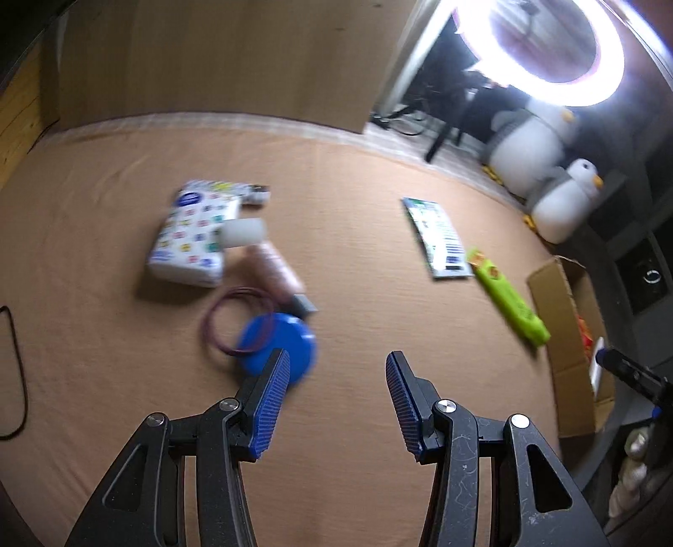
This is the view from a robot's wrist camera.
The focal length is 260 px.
1. Depth reading at the surface at (414,169)?
1) 66.3 centimetres 2) 130.9 centimetres 3) 17.0 centimetres 4) 33.5 centimetres
4
2. Farther one, the surface at (319,396) or the surface at (268,228)?
1) the surface at (268,228) 2) the surface at (319,396)
1
3. Find the distance between the surface at (279,160) and the camera.
1) 25.6 centimetres 2) 12.9 centimetres
1
4. How far away does the surface at (270,120) sit from the point where this was shot?
1) 20.1 centimetres 2) 13.7 centimetres 3) 29.4 centimetres 4) 9.4 centimetres
3
5. Camera-to-surface at (366,170) range?
1) 29.4 centimetres 2) 17.6 centimetres 3) 49.0 centimetres 4) 81.7 centimetres
1
6. Is it more than 50 centimetres from the camera to the surface at (210,178)?
1) No 2) Yes
1
7. How far is the surface at (270,120) away from the surface at (319,396)?
1) 66.3 centimetres 2) 129.4 centimetres 3) 17.4 centimetres 4) 33.9 centimetres
4
